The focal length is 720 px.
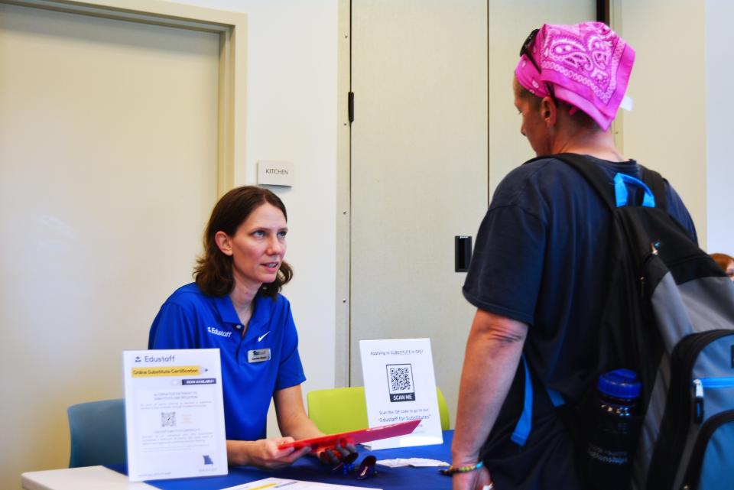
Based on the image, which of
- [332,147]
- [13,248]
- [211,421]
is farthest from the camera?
[332,147]

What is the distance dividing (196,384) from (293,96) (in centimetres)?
203

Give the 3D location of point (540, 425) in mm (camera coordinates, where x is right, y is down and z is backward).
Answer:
(309, 322, -1279)

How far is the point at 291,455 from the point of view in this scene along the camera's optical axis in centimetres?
180

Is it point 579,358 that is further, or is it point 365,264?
point 365,264

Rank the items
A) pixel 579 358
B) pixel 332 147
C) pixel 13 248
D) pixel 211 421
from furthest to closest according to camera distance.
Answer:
pixel 332 147 > pixel 13 248 > pixel 211 421 > pixel 579 358

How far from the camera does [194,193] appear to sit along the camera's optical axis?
338 centimetres

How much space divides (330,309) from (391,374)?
4.67 ft

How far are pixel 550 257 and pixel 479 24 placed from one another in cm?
299

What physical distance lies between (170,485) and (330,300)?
76.2 inches

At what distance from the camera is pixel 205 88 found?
11.2 feet

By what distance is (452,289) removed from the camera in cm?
384

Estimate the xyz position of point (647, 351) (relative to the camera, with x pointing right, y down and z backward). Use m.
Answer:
(0.47, 0.18, -1.20)

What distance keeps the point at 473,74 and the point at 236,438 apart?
8.32 ft

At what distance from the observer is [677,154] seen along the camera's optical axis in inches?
157

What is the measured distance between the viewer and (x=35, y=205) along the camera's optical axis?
308 cm

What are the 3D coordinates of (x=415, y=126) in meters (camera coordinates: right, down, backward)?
(0.26, -0.63, -3.79)

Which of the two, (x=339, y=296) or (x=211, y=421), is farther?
(x=339, y=296)

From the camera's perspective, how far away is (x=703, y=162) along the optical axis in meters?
3.86

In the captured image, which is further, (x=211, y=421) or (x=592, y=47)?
(x=211, y=421)

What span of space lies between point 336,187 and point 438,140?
658mm

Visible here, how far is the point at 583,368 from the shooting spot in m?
1.28

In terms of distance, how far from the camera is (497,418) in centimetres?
132
